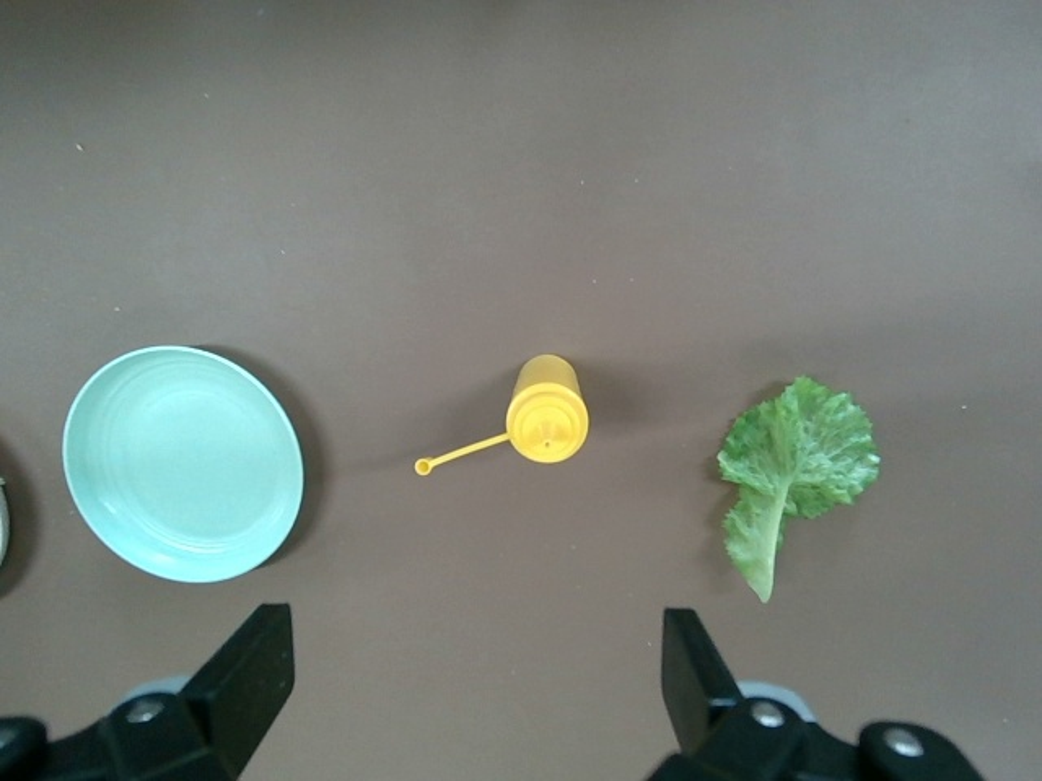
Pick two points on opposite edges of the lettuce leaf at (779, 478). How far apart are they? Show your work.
True span ≈ 14.9 cm
Edge pixels: (724, 540), (852, 397)
Span in the image = √((852 - 724)² + (540 - 397)²) = 192 px
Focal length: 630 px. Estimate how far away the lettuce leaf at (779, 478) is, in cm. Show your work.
Depth = focal length · true span / span in the image = 630 · 14.9 / 192 = 48.9 cm
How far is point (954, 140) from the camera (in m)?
0.454
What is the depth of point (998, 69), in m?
0.444
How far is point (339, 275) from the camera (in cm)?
49.6
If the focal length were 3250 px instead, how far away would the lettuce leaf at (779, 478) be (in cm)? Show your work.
Depth = focal length · true span / span in the image = 3250 · 14.9 / 192 = 252.2 cm
